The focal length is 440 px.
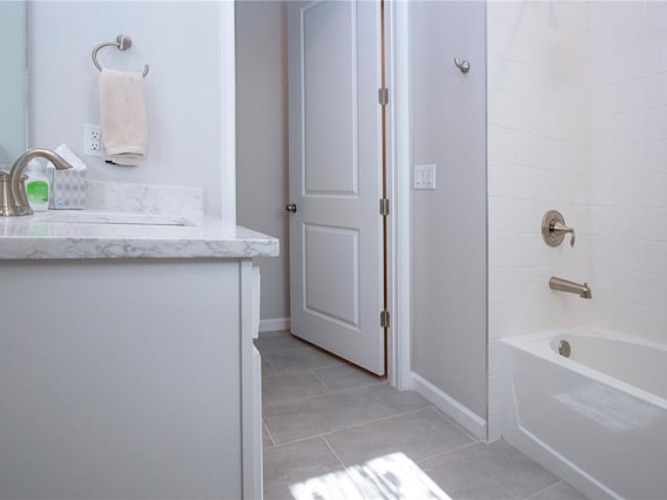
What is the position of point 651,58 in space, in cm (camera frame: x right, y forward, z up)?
(124, 172, 75)

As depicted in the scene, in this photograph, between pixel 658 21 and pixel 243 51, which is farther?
pixel 243 51

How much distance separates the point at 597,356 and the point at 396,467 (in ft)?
3.28

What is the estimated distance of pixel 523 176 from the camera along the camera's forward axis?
1.74m

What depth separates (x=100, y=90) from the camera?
59.5 inches

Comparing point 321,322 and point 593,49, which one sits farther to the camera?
point 321,322

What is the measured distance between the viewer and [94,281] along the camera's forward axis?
558mm

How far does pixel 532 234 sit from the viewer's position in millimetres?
1780

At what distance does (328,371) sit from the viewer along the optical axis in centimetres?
236

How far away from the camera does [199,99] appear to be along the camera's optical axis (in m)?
1.73

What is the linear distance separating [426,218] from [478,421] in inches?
34.1

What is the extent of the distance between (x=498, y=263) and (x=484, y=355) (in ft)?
1.16

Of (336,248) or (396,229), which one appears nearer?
(396,229)

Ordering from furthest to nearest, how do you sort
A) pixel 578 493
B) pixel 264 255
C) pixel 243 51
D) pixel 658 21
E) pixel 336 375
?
pixel 243 51 → pixel 336 375 → pixel 658 21 → pixel 578 493 → pixel 264 255

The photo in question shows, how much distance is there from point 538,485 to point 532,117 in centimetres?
133

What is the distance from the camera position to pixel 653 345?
1.69 m

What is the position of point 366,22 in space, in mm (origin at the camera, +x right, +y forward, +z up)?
(169, 2222, 1146)

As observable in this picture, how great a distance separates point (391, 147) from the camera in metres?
2.11

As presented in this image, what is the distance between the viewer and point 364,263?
2310 millimetres

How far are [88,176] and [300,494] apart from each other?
1291 mm

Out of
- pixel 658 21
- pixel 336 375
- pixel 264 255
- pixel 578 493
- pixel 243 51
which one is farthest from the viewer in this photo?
pixel 243 51

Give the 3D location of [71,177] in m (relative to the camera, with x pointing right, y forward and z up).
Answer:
(-0.87, 1.46, 0.24)

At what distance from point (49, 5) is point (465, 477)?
6.87 feet
